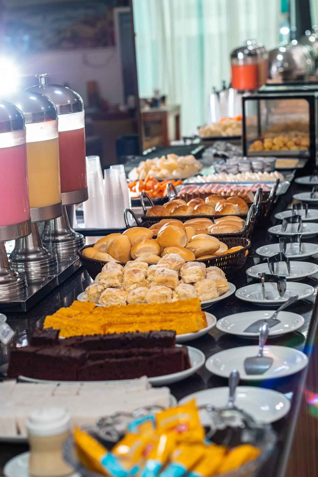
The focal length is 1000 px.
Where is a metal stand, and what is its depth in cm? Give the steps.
Position in the image: (33, 256)
Edge pixels: (21, 238), (46, 276)
Size in pixels = √((46 − 21)² + (276 − 238)²) = 45 px
Real size ≈ 12.3 cm
Depth = focal length × real size ÷ size in pixels = 1000 × 12.3 ÷ 45 = 273.3 cm
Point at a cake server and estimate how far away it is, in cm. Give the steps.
Position in the image: (272, 318)
Edge pixels: (244, 332), (297, 297)
Size in pixels = √((297 − 244)² + (332 − 297)²) = 64 px
Real size ≈ 14.3 cm
Depth = focal length × real size ÷ size in pixels = 1000 × 14.3 ÷ 64 = 223.4 cm
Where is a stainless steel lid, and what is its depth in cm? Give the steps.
Position in the image: (59, 96)
Edge pixels: (36, 77), (82, 110)
Size in pixels = √((82 − 36)² + (110 − 77)²) = 57 px
Real size ≈ 16.1 cm
Depth = focal length × real size ÷ size in pixels = 1000 × 16.1 ÷ 57 = 282.5 cm
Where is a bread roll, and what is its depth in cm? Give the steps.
Position in the image: (203, 246)
Edge pixels: (186, 247), (219, 246)
Size in pixels = √((219 − 186)² + (247 − 246)²) = 33 px
Real size ≈ 8.3 cm
Depth = focal length × real size ÷ size in pixels = 1000 × 8.3 ÷ 33 = 251.5 cm
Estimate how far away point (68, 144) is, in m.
2.835
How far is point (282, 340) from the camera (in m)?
2.212
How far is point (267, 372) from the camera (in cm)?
202.1
